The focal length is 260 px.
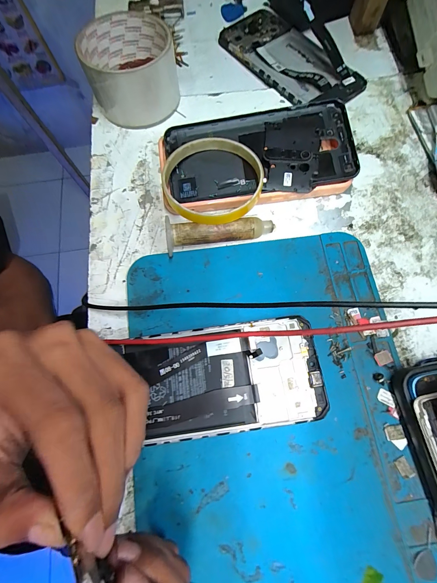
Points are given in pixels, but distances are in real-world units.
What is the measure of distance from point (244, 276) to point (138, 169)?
14.3cm

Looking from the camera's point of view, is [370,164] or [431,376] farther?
[370,164]

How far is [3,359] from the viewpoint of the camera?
0.330 feet

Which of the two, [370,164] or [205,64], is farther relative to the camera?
[205,64]

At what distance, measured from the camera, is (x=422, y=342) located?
0.200 meters

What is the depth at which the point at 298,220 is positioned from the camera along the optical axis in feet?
0.747

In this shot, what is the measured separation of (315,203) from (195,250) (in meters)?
0.115

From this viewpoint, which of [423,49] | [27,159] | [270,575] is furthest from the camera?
[27,159]

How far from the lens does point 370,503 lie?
171 mm

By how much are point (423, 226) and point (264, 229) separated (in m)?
0.139

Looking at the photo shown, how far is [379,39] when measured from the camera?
0.954ft

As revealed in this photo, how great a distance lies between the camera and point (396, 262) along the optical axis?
0.216 meters

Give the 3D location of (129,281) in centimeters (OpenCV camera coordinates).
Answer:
(-7.3, -0.9, 21.2)

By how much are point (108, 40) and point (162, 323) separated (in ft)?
0.939

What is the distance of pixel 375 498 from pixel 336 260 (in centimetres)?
16.7

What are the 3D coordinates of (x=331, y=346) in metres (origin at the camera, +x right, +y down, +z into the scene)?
(0.085, 0.041, 0.196)

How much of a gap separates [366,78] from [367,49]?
5.5cm

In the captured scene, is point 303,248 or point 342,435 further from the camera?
point 303,248

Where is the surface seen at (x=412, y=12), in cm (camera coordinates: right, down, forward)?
(18.1, -26.0, 24.3)

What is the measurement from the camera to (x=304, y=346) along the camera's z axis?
19.3 centimetres

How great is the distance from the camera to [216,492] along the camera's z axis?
0.566ft

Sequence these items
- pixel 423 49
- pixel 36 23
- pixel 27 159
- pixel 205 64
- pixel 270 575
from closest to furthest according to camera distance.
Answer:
pixel 270 575, pixel 423 49, pixel 205 64, pixel 36 23, pixel 27 159

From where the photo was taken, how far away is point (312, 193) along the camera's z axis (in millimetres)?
226
